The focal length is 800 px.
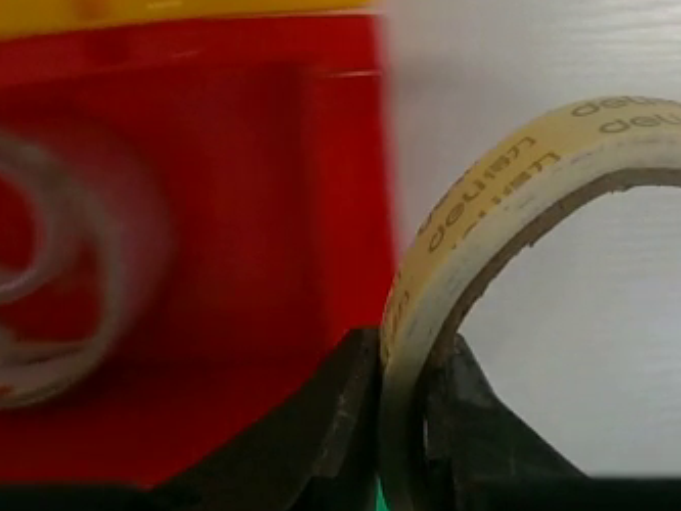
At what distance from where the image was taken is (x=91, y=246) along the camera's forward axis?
10.67 inches

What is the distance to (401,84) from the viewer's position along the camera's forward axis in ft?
0.820

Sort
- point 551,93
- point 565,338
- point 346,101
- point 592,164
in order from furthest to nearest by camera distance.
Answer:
1. point 565,338
2. point 551,93
3. point 346,101
4. point 592,164

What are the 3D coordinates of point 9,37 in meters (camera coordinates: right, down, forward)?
(-0.072, -0.048, 0.184)

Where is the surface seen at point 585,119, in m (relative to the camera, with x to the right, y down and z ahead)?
(0.035, -0.019, 0.110)

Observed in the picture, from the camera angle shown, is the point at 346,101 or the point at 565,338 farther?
the point at 565,338

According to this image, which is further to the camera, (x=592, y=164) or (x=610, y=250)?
(x=610, y=250)

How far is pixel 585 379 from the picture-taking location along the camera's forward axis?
269 millimetres

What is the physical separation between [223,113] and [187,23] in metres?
0.078

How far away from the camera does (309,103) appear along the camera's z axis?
0.212 m

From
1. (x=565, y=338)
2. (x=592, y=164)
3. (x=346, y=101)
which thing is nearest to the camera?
(x=592, y=164)

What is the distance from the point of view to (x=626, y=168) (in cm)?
10.2

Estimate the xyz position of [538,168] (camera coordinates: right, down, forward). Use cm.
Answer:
(2.6, -1.2, 10.4)

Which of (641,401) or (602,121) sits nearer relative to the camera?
(602,121)

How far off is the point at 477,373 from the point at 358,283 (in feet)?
0.376

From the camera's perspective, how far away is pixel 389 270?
23.4cm

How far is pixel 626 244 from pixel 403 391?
6.39 inches

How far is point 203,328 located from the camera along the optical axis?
0.280 meters

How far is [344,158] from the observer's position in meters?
0.219

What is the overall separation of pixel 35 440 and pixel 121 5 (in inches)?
5.31

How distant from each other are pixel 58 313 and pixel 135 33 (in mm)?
133

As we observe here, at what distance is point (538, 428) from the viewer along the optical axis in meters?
0.277

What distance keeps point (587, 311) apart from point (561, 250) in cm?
2.4
